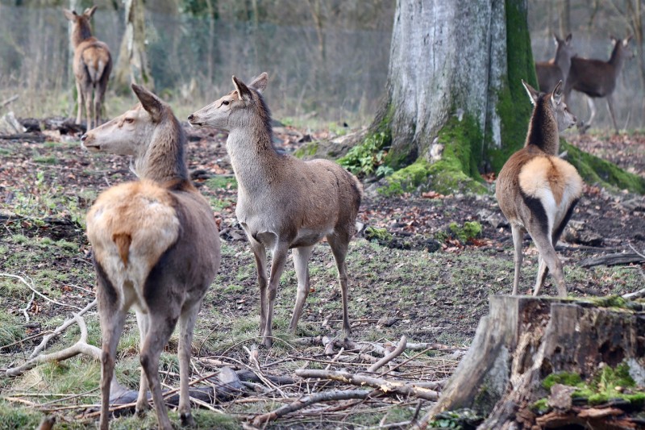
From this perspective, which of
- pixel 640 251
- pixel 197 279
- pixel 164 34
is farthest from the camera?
pixel 164 34

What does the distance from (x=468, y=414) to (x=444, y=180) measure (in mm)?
14091

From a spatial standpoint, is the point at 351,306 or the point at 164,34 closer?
the point at 351,306

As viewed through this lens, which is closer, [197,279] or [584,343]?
[584,343]

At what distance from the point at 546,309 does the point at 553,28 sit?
5347 cm

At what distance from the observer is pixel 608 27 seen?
59.2 meters

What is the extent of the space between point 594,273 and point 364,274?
7.99 ft

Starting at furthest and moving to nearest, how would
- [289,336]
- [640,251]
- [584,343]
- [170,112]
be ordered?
[640,251]
[289,336]
[170,112]
[584,343]

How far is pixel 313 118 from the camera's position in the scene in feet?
144

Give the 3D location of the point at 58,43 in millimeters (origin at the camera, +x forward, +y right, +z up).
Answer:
(54656, -8870, 5742)

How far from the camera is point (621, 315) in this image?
757 centimetres

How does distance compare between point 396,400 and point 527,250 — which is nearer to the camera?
point 396,400

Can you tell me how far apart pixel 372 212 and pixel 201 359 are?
954 cm

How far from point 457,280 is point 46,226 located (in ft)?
14.7

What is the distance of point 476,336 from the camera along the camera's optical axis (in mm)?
8477

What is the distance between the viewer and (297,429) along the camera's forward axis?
30.0 ft

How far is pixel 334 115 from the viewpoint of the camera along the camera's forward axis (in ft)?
146

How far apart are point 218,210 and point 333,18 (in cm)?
4096

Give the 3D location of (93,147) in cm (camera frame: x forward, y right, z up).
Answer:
(1173, -165, 49)

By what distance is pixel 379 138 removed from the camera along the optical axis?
23.8 metres

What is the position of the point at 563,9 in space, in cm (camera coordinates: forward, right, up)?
(5519, 816, 697)

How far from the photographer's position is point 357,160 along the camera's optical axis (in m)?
23.7

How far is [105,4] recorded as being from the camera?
61.9 metres
